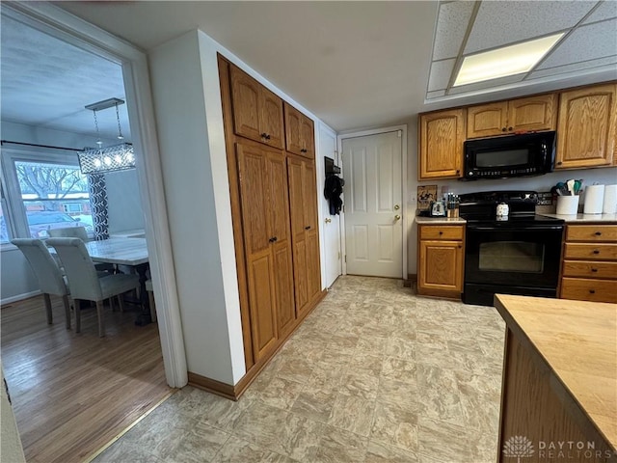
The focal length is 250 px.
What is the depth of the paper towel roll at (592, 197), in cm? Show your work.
Endpoints: (595, 184), (592, 215)
True size ≈ 30.3 cm
Size in the image = √((595 - 592)² + (215 - 184)²) = 31 px
Distance = focal length · true size / size in the image = 250 · 30.3 / 31 = 244.4 cm
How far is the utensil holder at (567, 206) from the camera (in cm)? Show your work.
Endpoints: (556, 205), (578, 205)
True size ≈ 22.9 cm
Size in the image = 578 - 556 = 22 px
Distance = focal length · true size / size in the image = 250 · 22.9 / 22 = 260.2 cm
